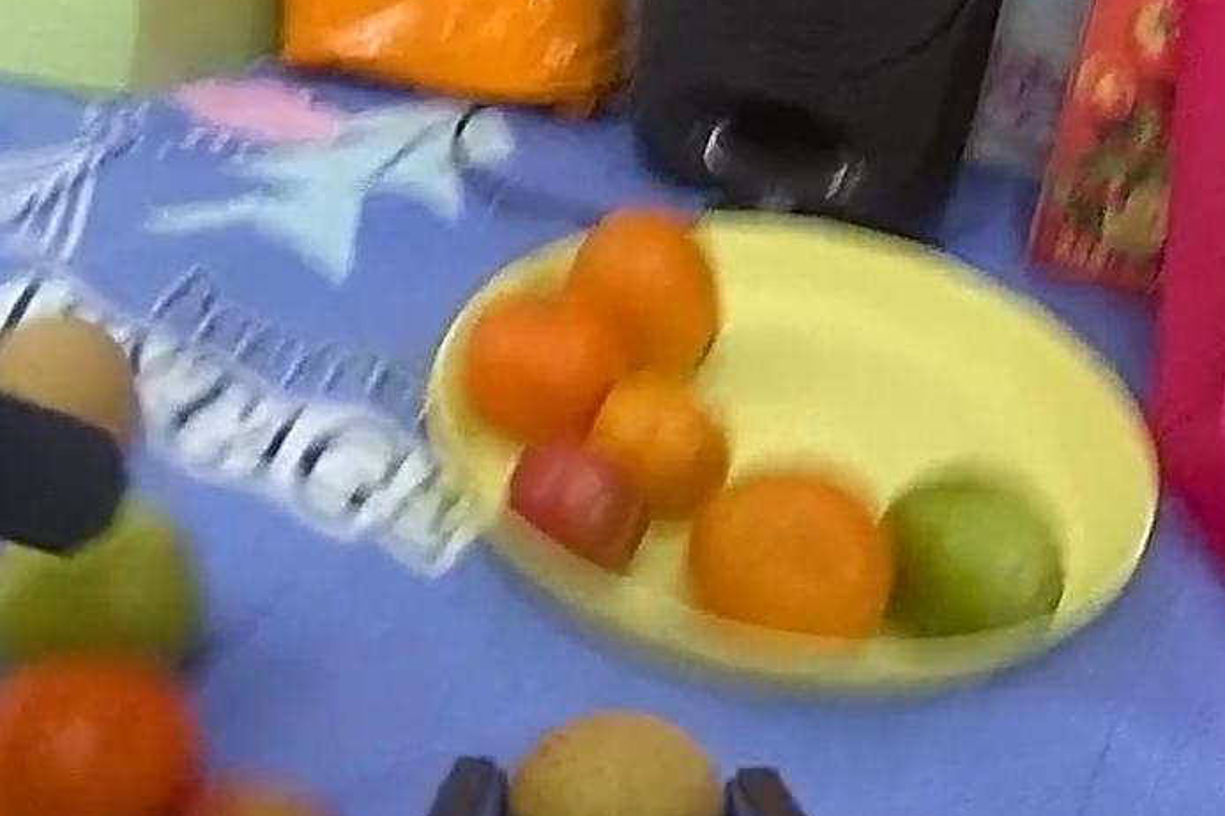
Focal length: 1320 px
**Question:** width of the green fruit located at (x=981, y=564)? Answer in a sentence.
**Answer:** I'd put it at 1.4 in.

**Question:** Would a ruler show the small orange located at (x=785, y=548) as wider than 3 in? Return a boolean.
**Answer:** False

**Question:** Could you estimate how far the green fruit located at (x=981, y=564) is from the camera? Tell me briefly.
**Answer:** Estimated at 10.7 in.

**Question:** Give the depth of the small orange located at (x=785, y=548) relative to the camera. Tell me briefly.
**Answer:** Close to 10.5 in.

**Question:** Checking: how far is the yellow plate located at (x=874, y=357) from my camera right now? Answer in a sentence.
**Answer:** The camera is 15.2 in from the yellow plate located at (x=874, y=357).

